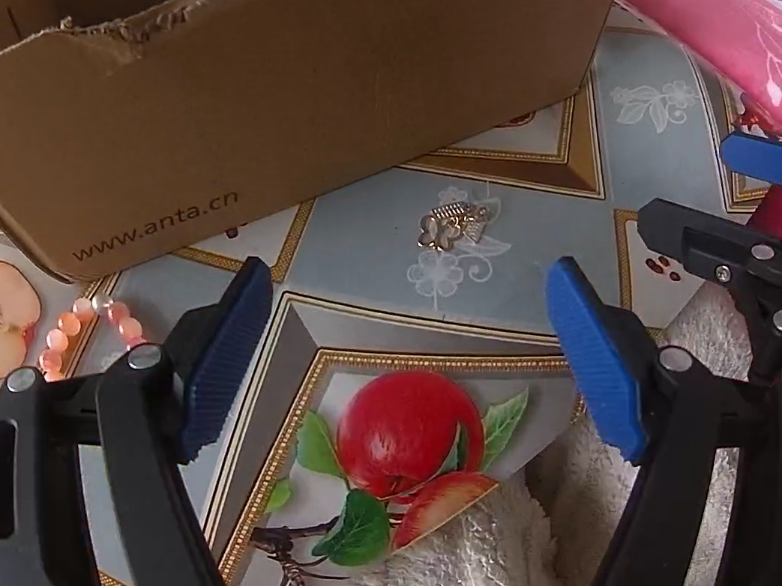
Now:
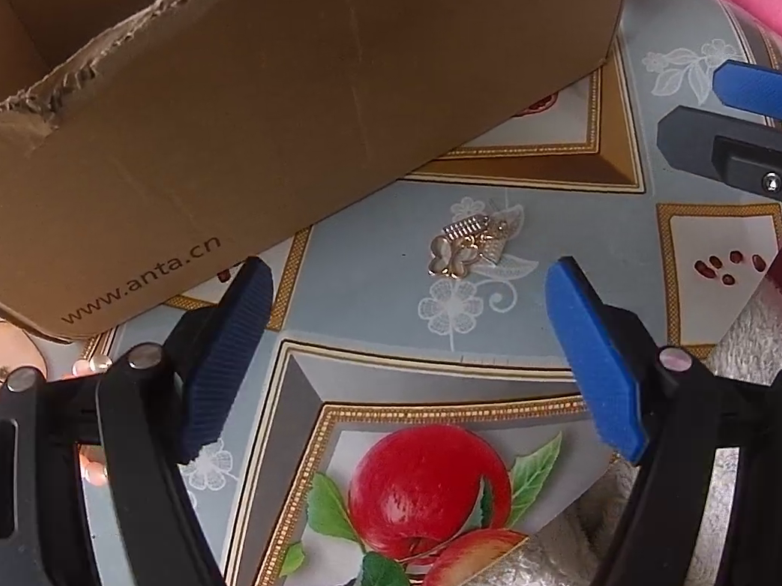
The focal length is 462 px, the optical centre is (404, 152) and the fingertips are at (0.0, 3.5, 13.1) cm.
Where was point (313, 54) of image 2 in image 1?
[354, 40]
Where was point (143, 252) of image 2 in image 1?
[168, 196]
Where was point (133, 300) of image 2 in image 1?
[145, 244]
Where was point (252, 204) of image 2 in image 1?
[273, 167]
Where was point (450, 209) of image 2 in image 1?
[437, 195]
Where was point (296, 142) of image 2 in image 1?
[322, 116]
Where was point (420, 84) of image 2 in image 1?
[427, 83]
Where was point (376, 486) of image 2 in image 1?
[363, 425]
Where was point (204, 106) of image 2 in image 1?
[261, 66]
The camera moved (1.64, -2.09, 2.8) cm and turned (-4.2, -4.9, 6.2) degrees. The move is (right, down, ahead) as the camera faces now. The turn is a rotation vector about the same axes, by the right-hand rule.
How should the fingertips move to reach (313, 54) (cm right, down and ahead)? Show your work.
In image 1: (354, 40)
Lens distortion: small
Corrected for the turn = (354, 40) rotated by (4.2, 4.9, -6.2) degrees = (379, 8)
Disparity in x = 379 - 313 = 66 px
Pixels from centre = 379 - 404 = -25 px
Depth = (focal length × move right - pixels from centre × move ahead) / disparity = (462 × 1.64 - (-25) × 2.8) / 66 = (757.68 - (-70)) / 66 = 827.68 / 66 = 12.5 cm
Right of the camera = (x - centre x) × depth / focal length = (313 - 404) × 12.5 / 462 = -2.5 cm
Down from the camera = (y - centre y) × depth / focal length = (54 - 152) × 12.5 / 462 = -2.7 cm
From the fingertips = (right, down, depth) - fingertips = (-2.5, -2.7, 12.5) - (0.0, 3.5, 13.1) = (-2.5, -6.2, -0.6) cm
Between the fingers? no
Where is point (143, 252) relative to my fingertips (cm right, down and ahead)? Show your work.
In image 1: (168, 196)
Lens distortion: too large to triangulate
Depth ≈ 13.5 cm
Right of the camera ≈ -8.8 cm
Down from the camera ≈ 3.4 cm
From the fingertips = (right, down, depth) - fingertips = (-8.8, 3.4, 13.5) - (0.0, 3.5, 13.1) = (-8.8, -0.1, 0.4) cm
Between the fingers? no
